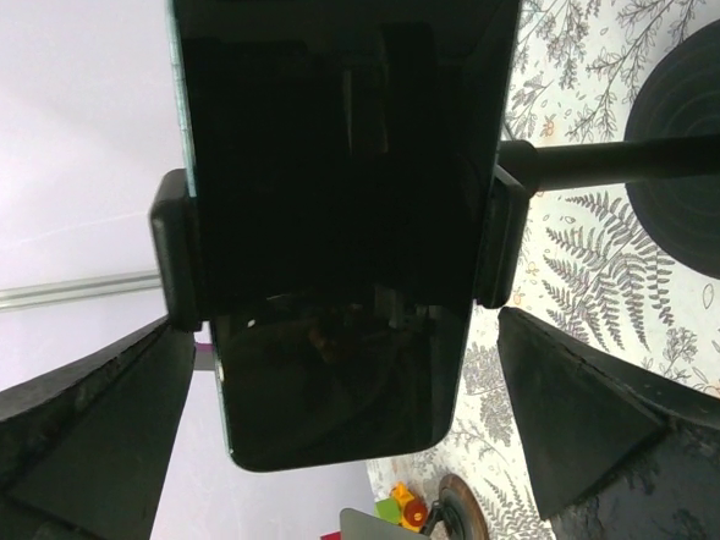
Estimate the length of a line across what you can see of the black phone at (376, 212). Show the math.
True size ≈ 6.5 cm
Opposite edges: (196, 212), (484, 212)
Apparent size = 484 − 196 = 288 px
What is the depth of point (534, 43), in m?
0.345
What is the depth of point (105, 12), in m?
0.505
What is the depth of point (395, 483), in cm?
72.9
